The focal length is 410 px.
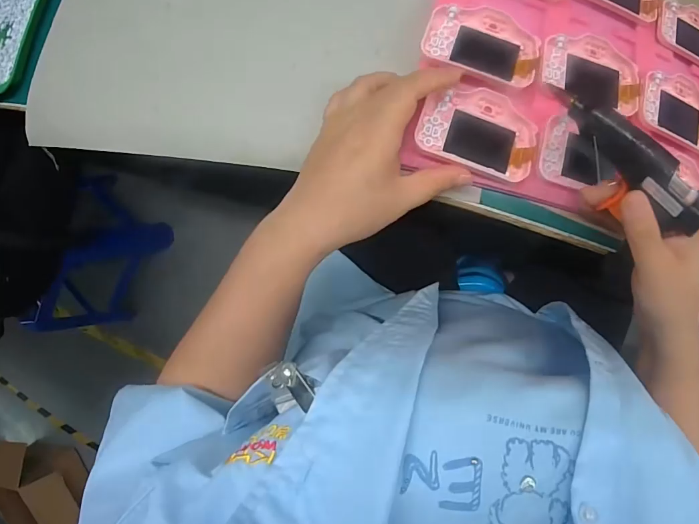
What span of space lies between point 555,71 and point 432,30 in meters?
0.096

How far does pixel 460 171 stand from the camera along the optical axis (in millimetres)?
263

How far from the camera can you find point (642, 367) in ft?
0.830

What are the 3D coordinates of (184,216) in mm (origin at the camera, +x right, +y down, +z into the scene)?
(-472, -127, 1101)

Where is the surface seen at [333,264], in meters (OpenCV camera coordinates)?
(-0.018, 0.002, 0.461)

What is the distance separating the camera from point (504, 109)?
0.269 metres

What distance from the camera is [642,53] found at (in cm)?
24.6

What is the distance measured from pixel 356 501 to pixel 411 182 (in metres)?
0.189

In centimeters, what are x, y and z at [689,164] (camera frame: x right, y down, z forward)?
(27.0, -8.2, 24.0)

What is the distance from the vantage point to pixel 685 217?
0.580 ft

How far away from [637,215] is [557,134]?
0.306ft

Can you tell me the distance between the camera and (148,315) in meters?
1.204

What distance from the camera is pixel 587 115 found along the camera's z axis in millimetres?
202

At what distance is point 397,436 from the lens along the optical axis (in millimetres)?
160

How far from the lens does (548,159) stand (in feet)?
0.858
